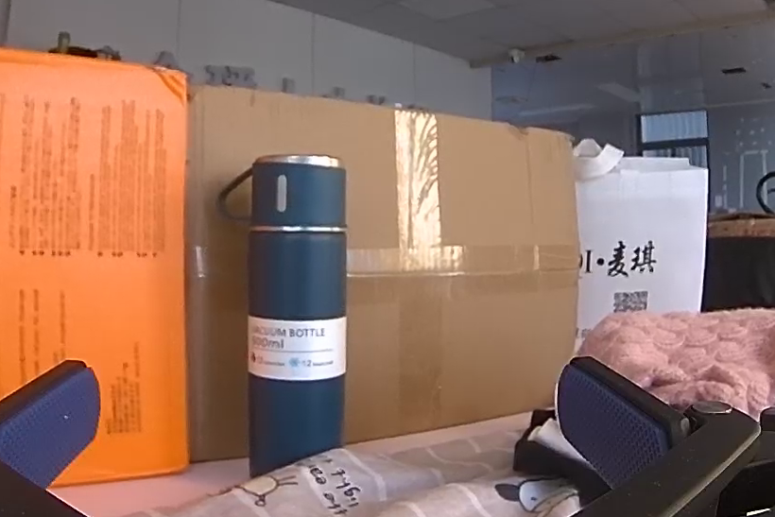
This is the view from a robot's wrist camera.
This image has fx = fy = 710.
the on-screen vertical direction for getting the white label @ (283, 347) to the large taped brown cardboard box @ (461, 211) is up
Horizontal move in the image needed to bring the blue tube @ (299, 228) to the large taped brown cardboard box @ (461, 211): right.
The vertical direction in the picture that takes the pink cloth @ (724, 369) to the large taped brown cardboard box @ (461, 211) is up.
the depth move for the pink cloth @ (724, 369) to reach the large taped brown cardboard box @ (461, 211), relative to the camera, is farther
The pink cloth @ (724, 369) sits, compared with the white label @ (283, 347), to the right in the photo.
In image terms, the vertical direction the white label @ (283, 347) must move to reach the blue tube @ (299, 228) is up.
